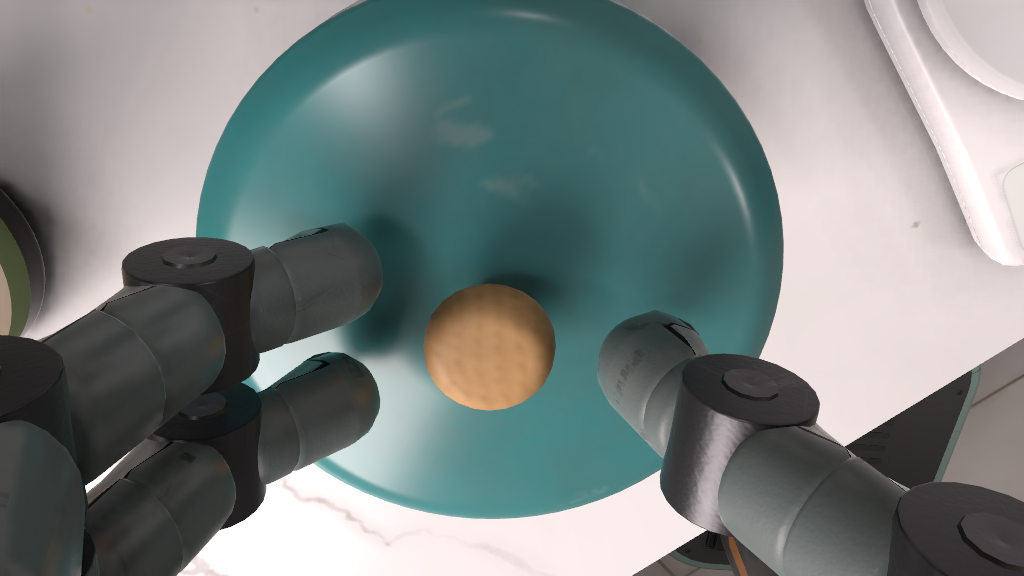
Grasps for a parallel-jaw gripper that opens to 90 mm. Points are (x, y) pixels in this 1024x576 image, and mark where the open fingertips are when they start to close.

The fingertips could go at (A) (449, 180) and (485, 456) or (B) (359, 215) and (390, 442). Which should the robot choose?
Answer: A

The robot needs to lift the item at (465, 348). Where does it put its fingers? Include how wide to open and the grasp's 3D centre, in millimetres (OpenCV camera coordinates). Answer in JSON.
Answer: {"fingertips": [[489, 152], [494, 473]], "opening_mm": 58, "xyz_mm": [-3, 6, 132]}

